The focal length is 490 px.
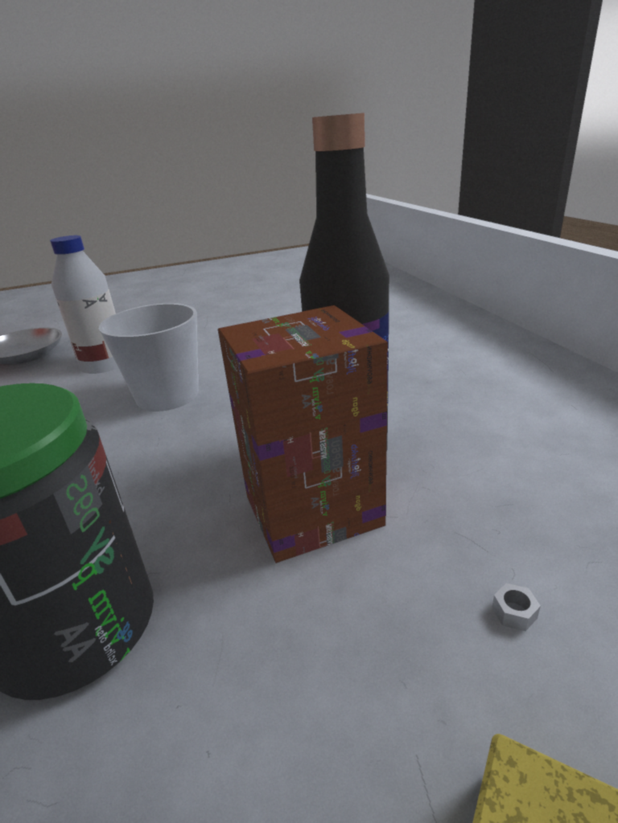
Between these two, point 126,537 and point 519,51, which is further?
point 519,51

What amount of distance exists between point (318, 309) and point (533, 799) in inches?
9.73

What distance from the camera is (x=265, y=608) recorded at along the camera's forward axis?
0.888ft

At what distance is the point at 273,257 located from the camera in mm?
988

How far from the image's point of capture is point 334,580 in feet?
0.931

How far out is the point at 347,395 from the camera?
0.259m

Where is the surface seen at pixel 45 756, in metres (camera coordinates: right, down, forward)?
(-0.114, 0.150, 0.213)

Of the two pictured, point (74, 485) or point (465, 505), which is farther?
point (465, 505)

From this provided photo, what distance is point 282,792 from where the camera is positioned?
19.6cm

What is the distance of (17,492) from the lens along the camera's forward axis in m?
0.185

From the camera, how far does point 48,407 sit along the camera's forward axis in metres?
0.211

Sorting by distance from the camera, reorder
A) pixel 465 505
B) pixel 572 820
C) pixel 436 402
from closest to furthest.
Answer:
pixel 572 820 < pixel 465 505 < pixel 436 402

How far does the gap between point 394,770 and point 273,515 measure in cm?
13.0

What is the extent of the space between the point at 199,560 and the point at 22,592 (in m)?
0.119

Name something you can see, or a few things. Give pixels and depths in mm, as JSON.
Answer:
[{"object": "box", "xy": [310, 426], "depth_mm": 260}, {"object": "bottle", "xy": [82, 304], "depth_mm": 520}]

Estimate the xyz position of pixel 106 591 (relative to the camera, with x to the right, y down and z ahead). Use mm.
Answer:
(-93, 83, 226)

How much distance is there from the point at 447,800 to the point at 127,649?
0.157 m

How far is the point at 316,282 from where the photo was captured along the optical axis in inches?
12.15
